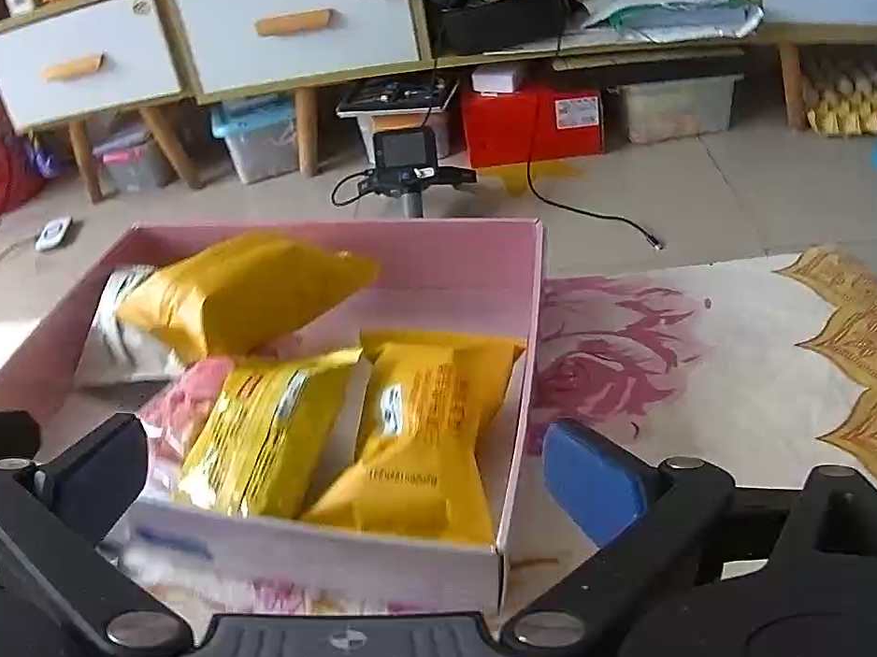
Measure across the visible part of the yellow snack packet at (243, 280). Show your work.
Real size ≈ 5.3 cm
Opposite edges: (225, 241), (271, 342)
Size in pixels = √((271 - 225)² + (342 - 241)²) = 111 px
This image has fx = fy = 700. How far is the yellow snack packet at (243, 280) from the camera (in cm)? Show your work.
Depth = focal length × real size / size in pixels = 700 × 5.3 / 111 = 33.4 cm
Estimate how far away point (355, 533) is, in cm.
20.8
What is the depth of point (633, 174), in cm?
101.9
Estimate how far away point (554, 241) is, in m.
0.930
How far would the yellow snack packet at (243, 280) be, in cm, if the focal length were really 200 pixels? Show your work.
Depth = focal length × real size / size in pixels = 200 × 5.3 / 111 = 9.5 cm
